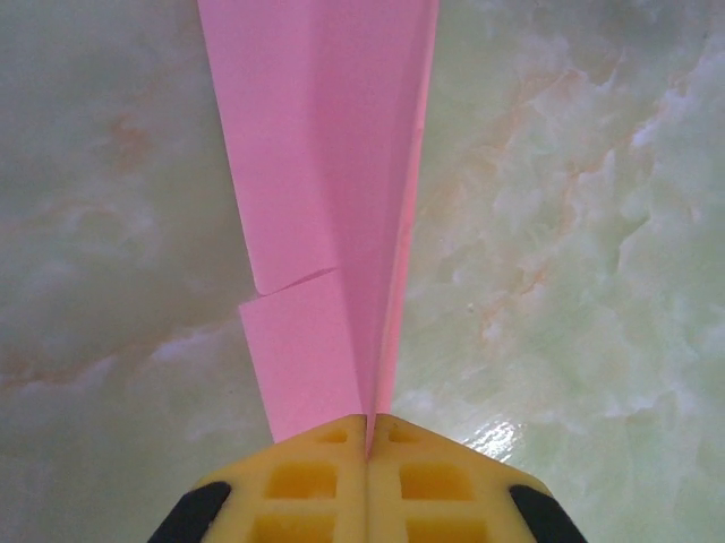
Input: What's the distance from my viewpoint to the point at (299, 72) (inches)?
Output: approx. 5.3 in
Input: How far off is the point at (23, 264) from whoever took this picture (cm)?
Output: approx. 11.1 cm
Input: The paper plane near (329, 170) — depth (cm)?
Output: approx. 13.4 cm
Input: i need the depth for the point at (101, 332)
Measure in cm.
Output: approx. 11.3 cm
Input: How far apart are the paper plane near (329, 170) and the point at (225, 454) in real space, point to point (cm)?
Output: approx. 8.5 cm
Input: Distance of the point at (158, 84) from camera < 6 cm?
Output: no
